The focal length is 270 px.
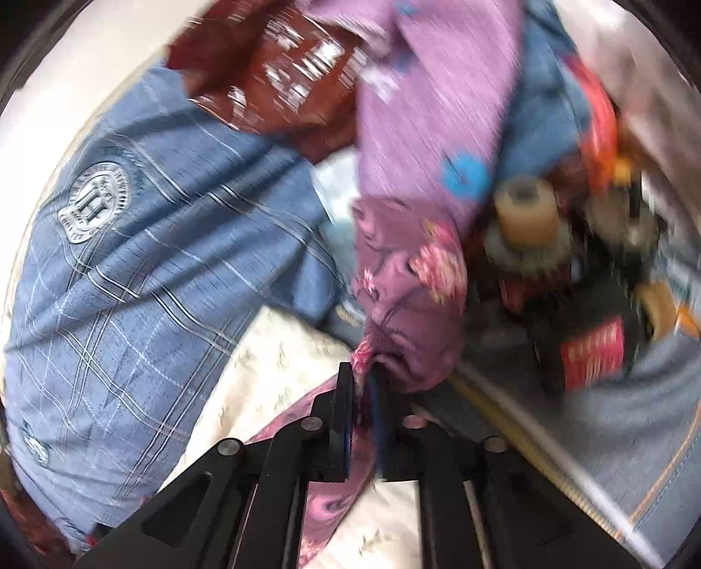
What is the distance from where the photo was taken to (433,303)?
0.104 m

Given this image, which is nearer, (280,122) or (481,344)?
(481,344)

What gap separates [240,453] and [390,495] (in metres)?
0.088

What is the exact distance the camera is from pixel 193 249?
22.8 cm

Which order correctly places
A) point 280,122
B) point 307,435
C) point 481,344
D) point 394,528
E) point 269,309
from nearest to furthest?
point 307,435, point 394,528, point 481,344, point 280,122, point 269,309

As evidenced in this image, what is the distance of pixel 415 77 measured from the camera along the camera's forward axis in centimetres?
9.9

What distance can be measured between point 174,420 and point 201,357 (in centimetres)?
10.3

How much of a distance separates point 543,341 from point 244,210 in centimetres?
26.5

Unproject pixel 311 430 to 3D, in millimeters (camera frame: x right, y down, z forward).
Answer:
(-13, 39, 73)

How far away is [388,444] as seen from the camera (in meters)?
0.071

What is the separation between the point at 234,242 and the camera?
23.9 centimetres

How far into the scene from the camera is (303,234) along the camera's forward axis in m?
0.254

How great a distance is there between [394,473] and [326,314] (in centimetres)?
19.7

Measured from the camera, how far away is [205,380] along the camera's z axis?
0.829ft

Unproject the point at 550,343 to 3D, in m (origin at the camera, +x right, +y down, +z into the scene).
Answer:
(0.107, 0.024, 0.119)

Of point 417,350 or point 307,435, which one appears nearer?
point 307,435

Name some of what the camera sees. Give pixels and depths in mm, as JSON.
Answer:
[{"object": "blue checked pillow", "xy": [132, 272], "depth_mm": 206}]

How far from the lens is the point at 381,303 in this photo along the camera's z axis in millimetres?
106
